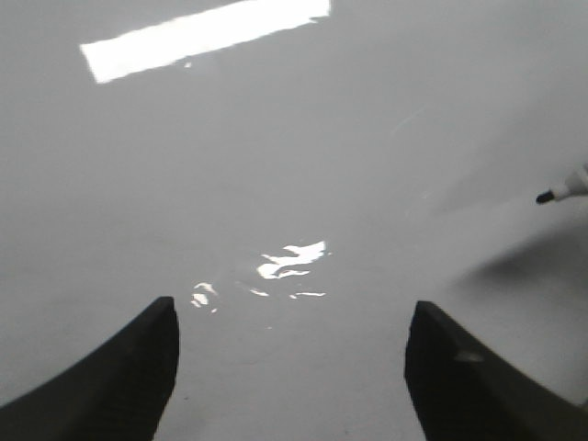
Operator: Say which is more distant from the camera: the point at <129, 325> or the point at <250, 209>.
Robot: The point at <250, 209>.
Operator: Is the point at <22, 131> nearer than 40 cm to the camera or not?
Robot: Yes.
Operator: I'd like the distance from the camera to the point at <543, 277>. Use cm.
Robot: Roughly 28.9 cm.
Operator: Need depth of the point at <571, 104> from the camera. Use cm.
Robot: Roughly 30.5 cm.
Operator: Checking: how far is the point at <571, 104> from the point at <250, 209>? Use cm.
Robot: Roughly 22.8 cm.
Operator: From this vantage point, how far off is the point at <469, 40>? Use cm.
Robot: Roughly 29.0 cm.
